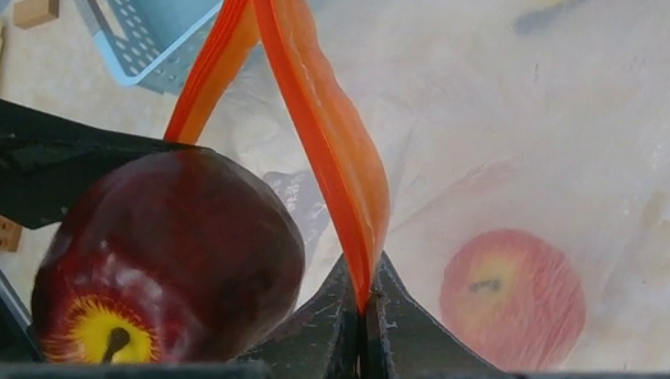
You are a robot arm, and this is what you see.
So how far away from us is point (472, 178) in this picture, in millimetres? A rough figure will do. Leave out the unit.
394
So how far away from us is point (451, 19) in this picture, in millimetres? A rough figure will do. Leave out the unit.
421
How far would I have to move to get from point (451, 19) to point (50, 377) in a straight line, in millimetres? A rough figure will do. Leave out the unit.
425
In three-dimensional space, how far apart are point (472, 18) and point (619, 277), in millimetres? A rough figure will do. Leave out the unit.
216
Which of point (619, 277) and point (472, 18) is the camera farther from?
point (472, 18)
What's the distance from my viewpoint to point (374, 37), in millimetres? A rough figure will do. Leave out the unit.
445
Let me know whether point (50, 377) is farther from the camera than 60 millimeters. Reply YES or NO.
NO
